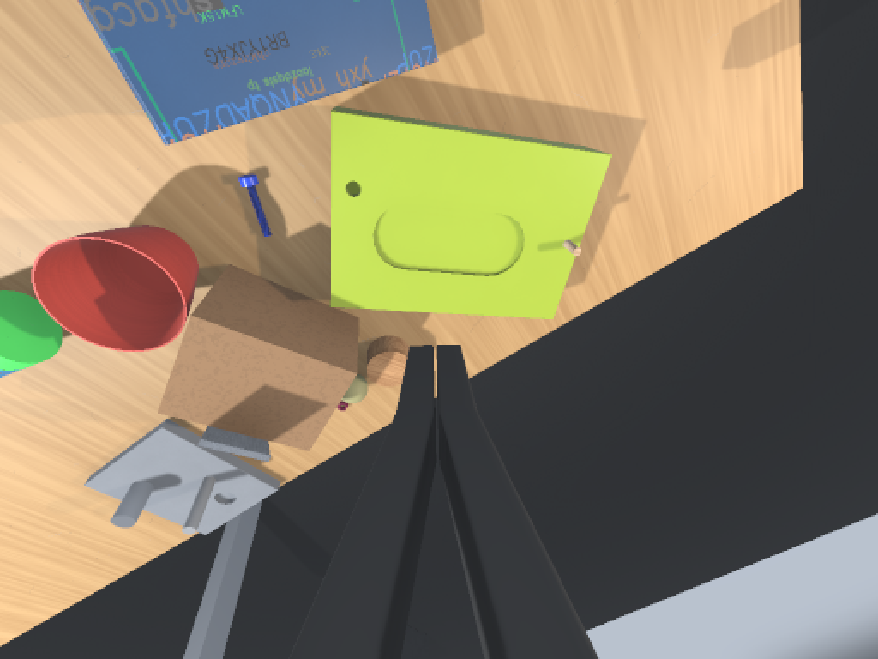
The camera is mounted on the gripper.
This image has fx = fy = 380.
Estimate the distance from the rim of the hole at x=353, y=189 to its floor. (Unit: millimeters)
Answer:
7 mm
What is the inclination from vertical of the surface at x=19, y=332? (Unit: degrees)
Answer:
0°
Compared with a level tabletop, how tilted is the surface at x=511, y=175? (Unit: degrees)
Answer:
0°
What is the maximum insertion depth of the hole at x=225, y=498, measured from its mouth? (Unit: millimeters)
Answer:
6 mm
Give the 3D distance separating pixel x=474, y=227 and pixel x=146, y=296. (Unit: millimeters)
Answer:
251 mm
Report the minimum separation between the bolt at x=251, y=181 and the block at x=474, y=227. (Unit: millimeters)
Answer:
45 mm
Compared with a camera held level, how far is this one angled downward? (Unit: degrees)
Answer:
56°
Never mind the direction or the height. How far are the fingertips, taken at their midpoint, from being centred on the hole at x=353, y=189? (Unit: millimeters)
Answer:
35 mm
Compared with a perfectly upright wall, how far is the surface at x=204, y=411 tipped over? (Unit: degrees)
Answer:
90°
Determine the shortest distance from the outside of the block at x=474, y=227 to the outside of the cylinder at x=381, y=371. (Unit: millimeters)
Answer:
49 mm
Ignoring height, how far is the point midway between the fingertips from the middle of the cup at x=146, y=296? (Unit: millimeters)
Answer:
183 mm
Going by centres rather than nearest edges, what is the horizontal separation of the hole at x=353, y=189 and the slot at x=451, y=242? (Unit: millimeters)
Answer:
74 mm
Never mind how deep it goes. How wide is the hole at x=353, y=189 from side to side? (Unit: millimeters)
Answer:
10 mm
